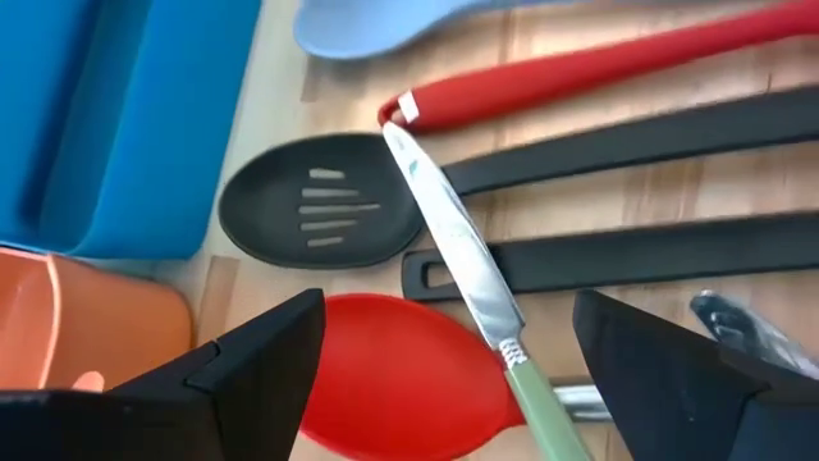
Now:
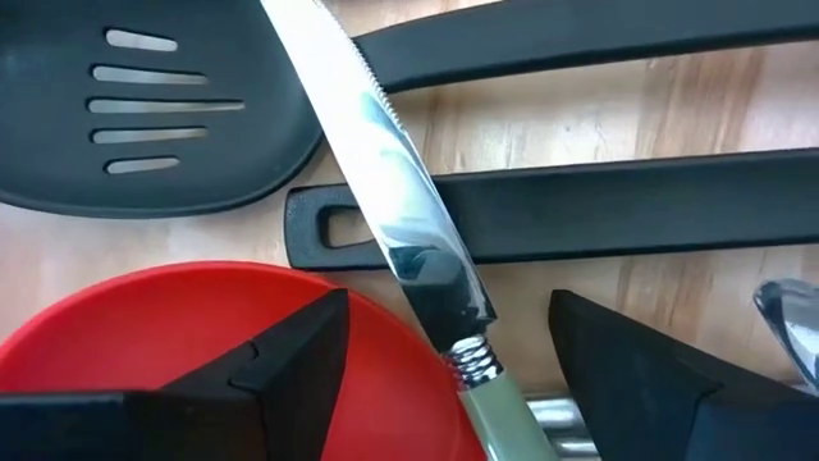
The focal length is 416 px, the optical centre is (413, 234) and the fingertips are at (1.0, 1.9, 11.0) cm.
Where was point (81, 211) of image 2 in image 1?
[290, 265]
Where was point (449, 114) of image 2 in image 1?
[501, 206]
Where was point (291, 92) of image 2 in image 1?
[405, 196]
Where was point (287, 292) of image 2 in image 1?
[402, 313]
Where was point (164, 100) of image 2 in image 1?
[337, 204]
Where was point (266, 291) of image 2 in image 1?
[388, 313]
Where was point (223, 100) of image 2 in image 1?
[368, 202]
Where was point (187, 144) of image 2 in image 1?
[348, 228]
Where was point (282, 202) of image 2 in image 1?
[400, 261]
